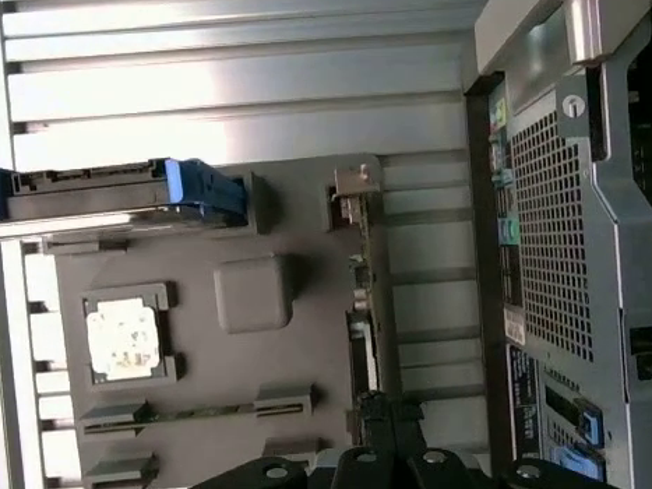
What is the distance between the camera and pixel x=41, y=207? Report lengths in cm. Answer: 21.5cm
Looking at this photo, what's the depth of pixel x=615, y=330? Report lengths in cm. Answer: 19.8cm
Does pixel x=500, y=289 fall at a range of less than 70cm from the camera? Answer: Yes
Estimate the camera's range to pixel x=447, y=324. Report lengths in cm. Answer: 36.1cm
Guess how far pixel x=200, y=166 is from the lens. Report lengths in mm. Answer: 219mm
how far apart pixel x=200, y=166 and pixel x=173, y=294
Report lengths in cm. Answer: 16.4cm
